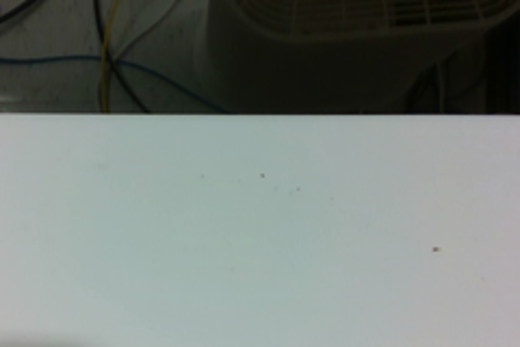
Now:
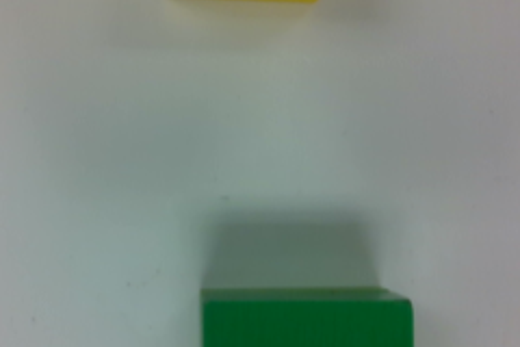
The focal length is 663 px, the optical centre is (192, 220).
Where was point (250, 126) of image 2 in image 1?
out of view
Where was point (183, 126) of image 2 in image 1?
out of view
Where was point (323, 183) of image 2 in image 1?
out of view
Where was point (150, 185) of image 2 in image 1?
out of view
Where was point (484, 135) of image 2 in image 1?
out of view
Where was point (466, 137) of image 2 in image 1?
out of view
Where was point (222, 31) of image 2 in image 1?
out of view
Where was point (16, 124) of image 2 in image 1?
out of view
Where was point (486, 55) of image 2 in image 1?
out of view
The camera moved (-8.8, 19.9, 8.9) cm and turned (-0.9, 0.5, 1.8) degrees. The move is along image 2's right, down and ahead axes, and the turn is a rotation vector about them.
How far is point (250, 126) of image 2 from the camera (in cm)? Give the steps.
Match in image 1: out of view, so can't triangulate
Estimated depth ≈ 20.0 cm
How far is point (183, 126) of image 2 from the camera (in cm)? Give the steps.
Match in image 1: out of view, so can't triangulate
Estimated depth ≈ 19.9 cm
